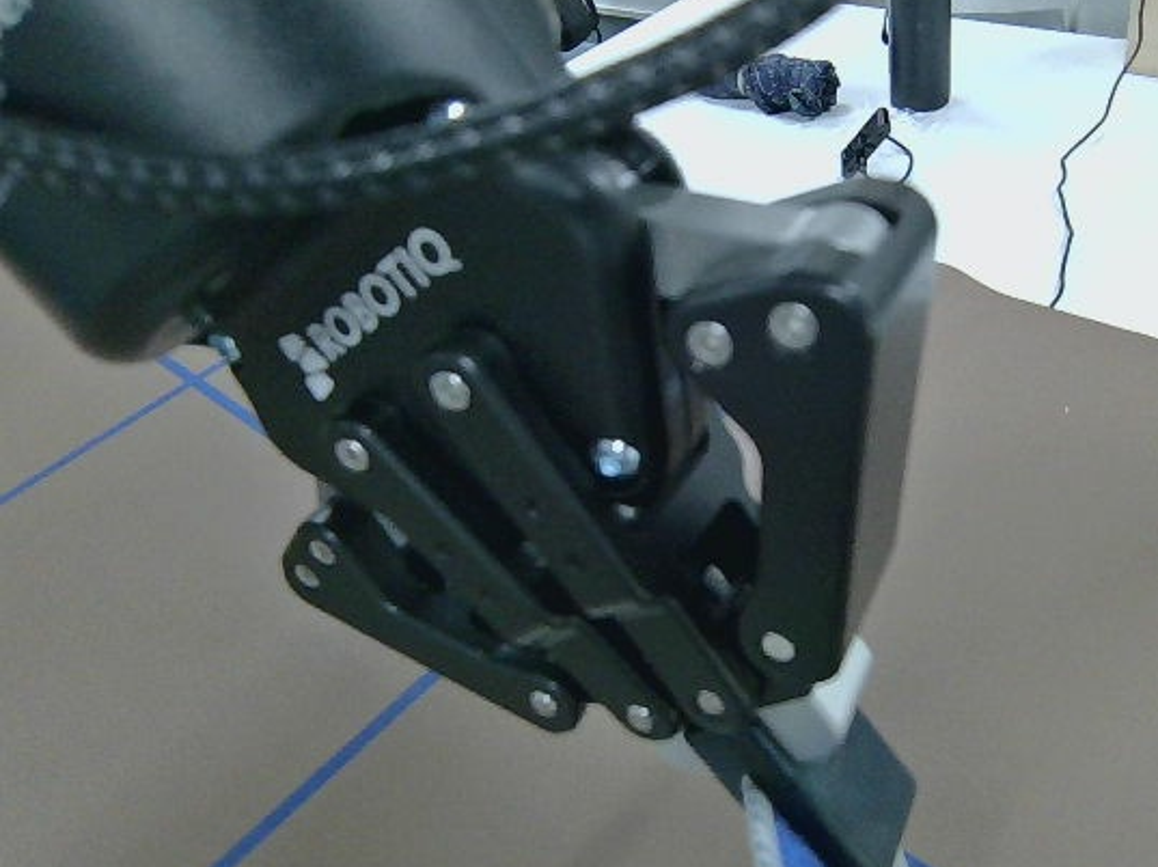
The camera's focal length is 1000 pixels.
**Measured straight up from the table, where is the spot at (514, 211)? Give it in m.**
Its height is 0.397 metres.

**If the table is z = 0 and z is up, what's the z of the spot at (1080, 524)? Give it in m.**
Its height is 0.000 metres.

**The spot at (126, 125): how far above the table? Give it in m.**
Its height is 0.410 metres.

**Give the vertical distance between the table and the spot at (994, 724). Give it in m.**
Its height is 0.000 metres.

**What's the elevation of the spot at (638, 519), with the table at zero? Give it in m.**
It's 0.355 metres up.

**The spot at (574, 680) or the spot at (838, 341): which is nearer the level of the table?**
It's the spot at (574, 680).

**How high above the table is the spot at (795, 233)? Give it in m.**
It's 0.392 metres up.

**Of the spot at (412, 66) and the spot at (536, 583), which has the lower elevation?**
It's the spot at (536, 583).

